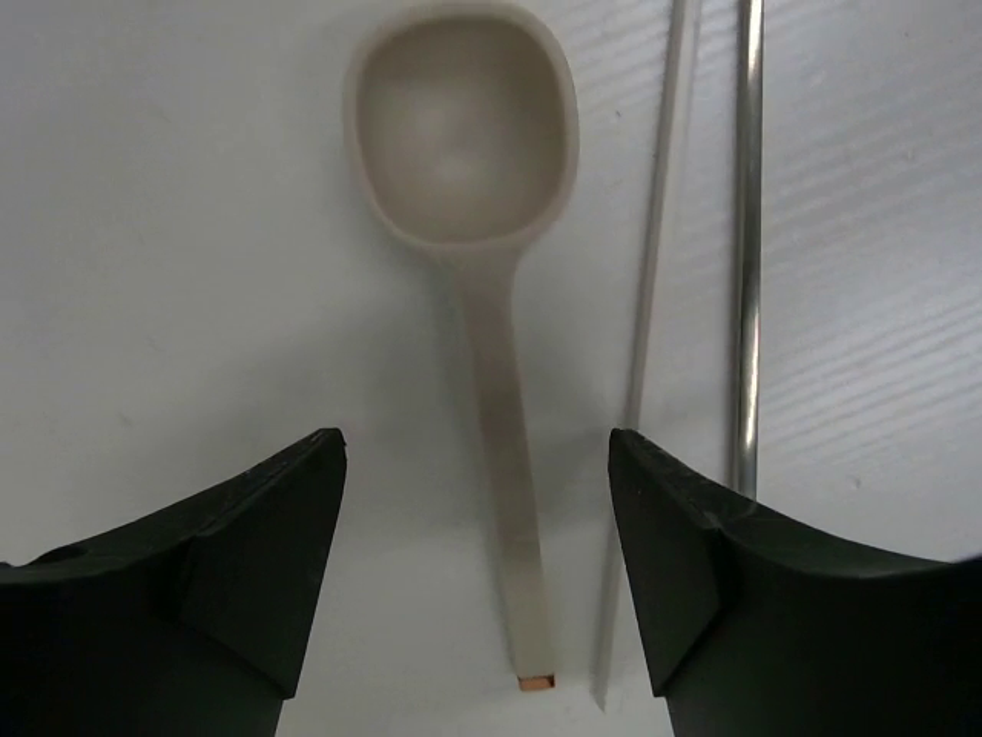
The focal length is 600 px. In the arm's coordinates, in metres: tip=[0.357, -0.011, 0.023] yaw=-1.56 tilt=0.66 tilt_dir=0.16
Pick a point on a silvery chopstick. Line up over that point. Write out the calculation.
Silvery chopstick: pixel (748, 231)
Where the gripper would land: (476, 431)
Gap right in the image ≈ 0.064 m
Gap up in the image ≈ 0.051 m
Image right, in the arm's axes = (cos(yaw), sin(yaw)) = (cos(-1.56), sin(-1.56)) = (0.011, -1.000)
Image up, in the arm's axes = (-sin(yaw), cos(yaw)) = (1.000, 0.011)
Move = gap right * image right + gap up * image up = 0.064 * (0.011, -1.000) + 0.051 * (1.000, 0.011) = (0.052, -0.063) m
New position = tip + move = (0.357, -0.011) + (0.052, -0.063) = (0.409, -0.074) m
Length of the move = sqrt(0.052^2 + (-0.063)^2) = 0.082 m
Lined up to begin with (within 0.02 m)? 0.082 >= 0.02, so no
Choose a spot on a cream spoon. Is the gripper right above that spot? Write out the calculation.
Cream spoon: pixel (468, 154)
Where the gripper would land: (476, 431)
Gap right in the image ≈ 0.000 m
Gap up in the image ≈ 0.069 m
Image right, in the arm's axes = (cos(yaw), sin(yaw)) = (cos(-1.56), sin(-1.56)) = (0.011, -1.000)
Image up, in the arm's axes = (-sin(yaw), cos(yaw)) = (1.000, 0.011)
Move = gap right * image right + gap up * image up = 0.000 * (0.011, -1.000) + 0.069 * (1.000, 0.011) = (0.069, 0.001) m
New position = tip + move = (0.357, -0.011) + (0.069, 0.001) = (0.426, -0.010) m
Length of the move = sqrt(0.069^2 + 0.001^2) = 0.069 m
Lined up (within 0.02 m)? 0.069 >= 0.02, so no
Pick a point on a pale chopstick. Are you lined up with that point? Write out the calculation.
Pale chopstick: pixel (646, 307)
Where the gripper would land: (476, 431)
Gap right in the image ≈ 0.041 m
Gap up in the image ≈ 0.034 m
Image right, in the arm's axes = (cos(yaw), sin(yaw)) = (cos(-1.56), sin(-1.56)) = (0.011, -1.000)
Image up, in the arm's axes = (-sin(yaw), cos(yaw)) = (1.000, 0.011)
Move = gap right * image right + gap up * image up = 0.041 * (0.011, -1.000) + 0.034 * (1.000, 0.011) = (0.034, -0.041) m
New position = tip + move = (0.357, -0.011) + (0.034, -0.041) = (0.391, -0.052) m
Length of the move = sqrt(0.034^2 + (-0.041)^2) = 0.053 m
Lined up (within 0.02 m)? 0.053 >= 0.02, so no
